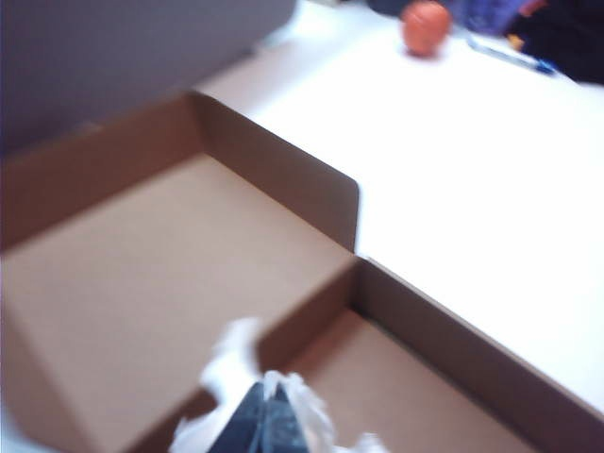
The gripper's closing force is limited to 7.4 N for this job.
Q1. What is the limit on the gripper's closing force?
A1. The closing force is limited to 7.4 N.

Q2. At what distance from the camera does the point at (x=502, y=400) appear? Give it in mm.
A2. 287

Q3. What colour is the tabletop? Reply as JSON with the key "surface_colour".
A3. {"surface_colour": "white"}

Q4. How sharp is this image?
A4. It is rather blurry, with much of the scene out of focus.

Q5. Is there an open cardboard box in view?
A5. Yes, there is.

